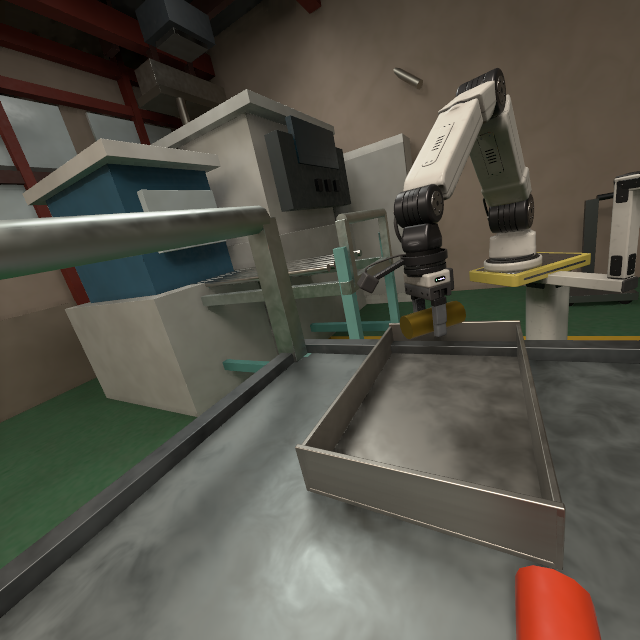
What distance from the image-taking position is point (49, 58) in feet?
11.522

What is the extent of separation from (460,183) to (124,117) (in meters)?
4.782

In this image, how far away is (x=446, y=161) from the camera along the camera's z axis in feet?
1.408

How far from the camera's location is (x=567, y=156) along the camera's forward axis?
3218 mm

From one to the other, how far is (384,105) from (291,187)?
2.253 meters

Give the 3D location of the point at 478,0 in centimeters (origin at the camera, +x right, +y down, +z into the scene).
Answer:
(167.7, -338.0, 311.7)

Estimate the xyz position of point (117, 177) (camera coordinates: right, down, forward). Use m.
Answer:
(-1.440, -1.014, 2.096)

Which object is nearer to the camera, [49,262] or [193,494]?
[49,262]

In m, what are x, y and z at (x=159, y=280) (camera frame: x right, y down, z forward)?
(-1.274, -0.313, 2.338)

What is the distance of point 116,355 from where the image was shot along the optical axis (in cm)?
267.8

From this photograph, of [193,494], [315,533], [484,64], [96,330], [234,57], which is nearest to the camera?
[315,533]

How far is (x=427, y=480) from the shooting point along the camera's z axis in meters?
0.311

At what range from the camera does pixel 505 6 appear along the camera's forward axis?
3.042 meters

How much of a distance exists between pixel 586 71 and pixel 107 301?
5148mm

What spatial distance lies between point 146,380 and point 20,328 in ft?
6.417

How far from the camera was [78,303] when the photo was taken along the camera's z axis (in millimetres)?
3668

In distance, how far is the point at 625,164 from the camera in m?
3.039

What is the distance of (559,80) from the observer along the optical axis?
3.048 meters

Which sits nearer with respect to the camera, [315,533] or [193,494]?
[315,533]

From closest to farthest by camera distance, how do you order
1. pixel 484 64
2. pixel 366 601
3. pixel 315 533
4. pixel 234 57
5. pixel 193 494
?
1. pixel 366 601
2. pixel 315 533
3. pixel 193 494
4. pixel 484 64
5. pixel 234 57

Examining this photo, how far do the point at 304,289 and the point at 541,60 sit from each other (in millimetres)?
3644

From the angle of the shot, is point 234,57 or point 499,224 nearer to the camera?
point 499,224

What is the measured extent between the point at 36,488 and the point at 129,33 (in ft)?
16.383
